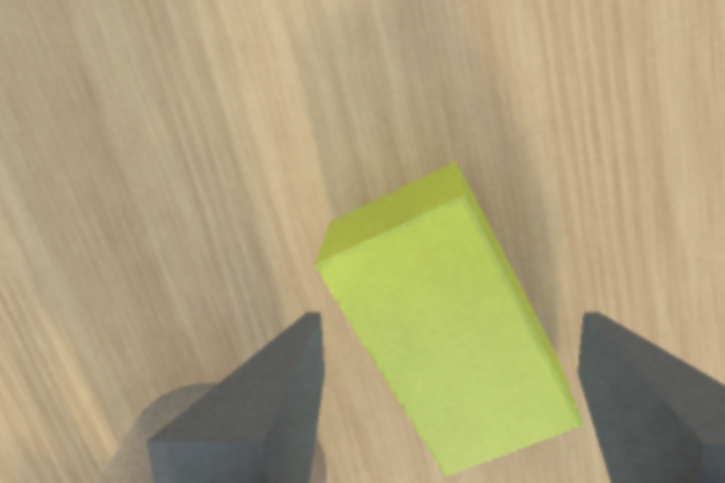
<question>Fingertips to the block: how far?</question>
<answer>~2.1 cm</answer>
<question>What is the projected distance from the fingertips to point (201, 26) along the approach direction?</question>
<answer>~5.4 cm</answer>
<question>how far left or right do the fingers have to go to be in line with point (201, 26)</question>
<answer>left by 7.2 cm</answer>
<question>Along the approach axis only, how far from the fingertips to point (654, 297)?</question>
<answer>~5.0 cm</answer>
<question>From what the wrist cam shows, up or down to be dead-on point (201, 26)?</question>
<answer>up</answer>
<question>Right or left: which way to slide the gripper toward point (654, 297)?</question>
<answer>right</answer>
